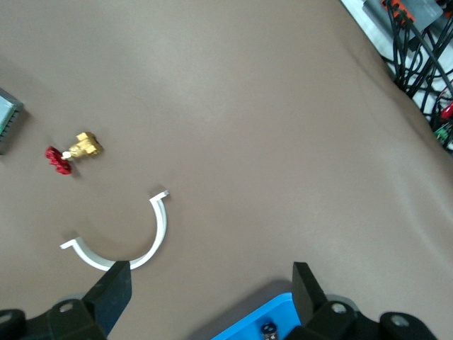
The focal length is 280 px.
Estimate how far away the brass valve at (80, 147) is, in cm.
44.5
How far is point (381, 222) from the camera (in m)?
0.467
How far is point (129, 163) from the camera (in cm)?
46.5
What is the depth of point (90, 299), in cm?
11.5
